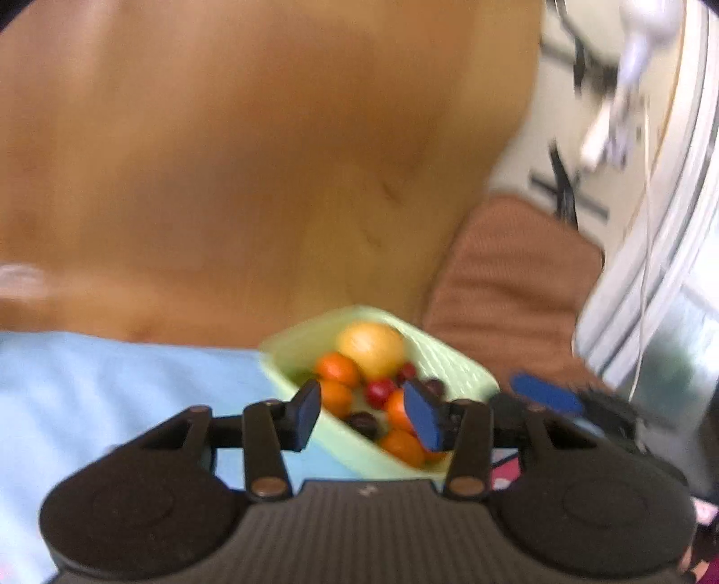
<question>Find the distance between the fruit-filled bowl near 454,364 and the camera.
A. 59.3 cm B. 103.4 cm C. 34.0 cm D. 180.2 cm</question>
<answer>C</answer>
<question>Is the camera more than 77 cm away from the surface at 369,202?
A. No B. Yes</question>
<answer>A</answer>
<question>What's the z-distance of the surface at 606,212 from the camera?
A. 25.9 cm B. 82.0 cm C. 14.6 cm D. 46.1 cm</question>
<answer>D</answer>
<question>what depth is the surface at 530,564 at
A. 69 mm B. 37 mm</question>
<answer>B</answer>
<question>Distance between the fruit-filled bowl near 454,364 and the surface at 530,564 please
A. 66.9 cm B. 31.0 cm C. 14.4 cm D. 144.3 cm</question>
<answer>B</answer>
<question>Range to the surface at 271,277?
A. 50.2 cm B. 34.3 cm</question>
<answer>B</answer>
